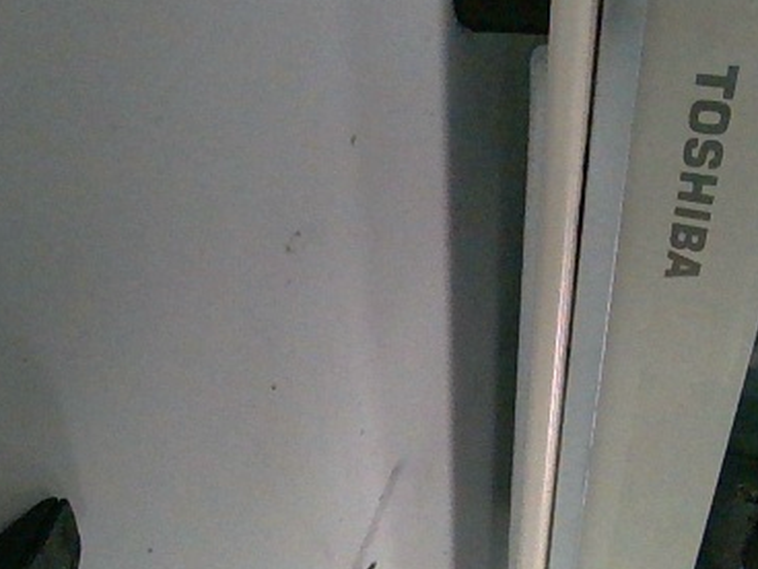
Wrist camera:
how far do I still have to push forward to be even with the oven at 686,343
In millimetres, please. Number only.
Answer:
60
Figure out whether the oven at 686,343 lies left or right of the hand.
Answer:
right
